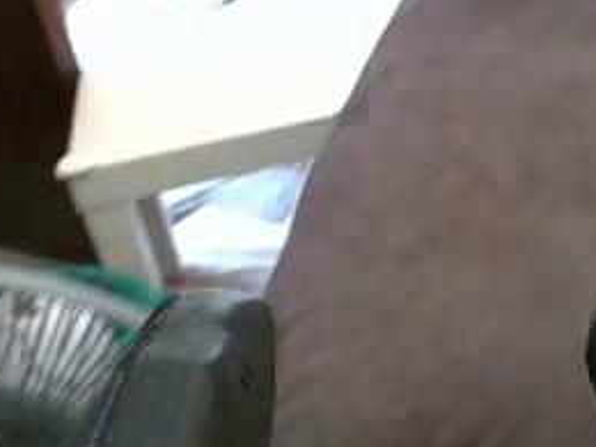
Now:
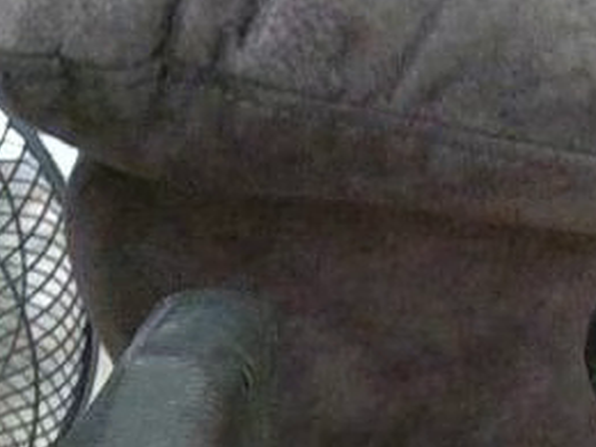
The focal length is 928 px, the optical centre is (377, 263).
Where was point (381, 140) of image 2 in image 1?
out of view
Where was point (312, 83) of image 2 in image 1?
out of view
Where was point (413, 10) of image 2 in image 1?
out of view
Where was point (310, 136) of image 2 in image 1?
out of view
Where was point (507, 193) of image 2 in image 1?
out of view
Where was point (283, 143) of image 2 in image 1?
out of view
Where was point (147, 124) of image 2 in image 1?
out of view
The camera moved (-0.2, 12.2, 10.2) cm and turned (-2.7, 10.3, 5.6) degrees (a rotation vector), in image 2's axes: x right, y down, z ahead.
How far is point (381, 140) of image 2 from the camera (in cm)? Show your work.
Same point in image 1: out of view, so can't triangulate
Depth ≈ 22.0 cm
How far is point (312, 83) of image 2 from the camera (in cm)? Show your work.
Same point in image 1: out of view, so can't triangulate
Depth ≈ 21.1 cm
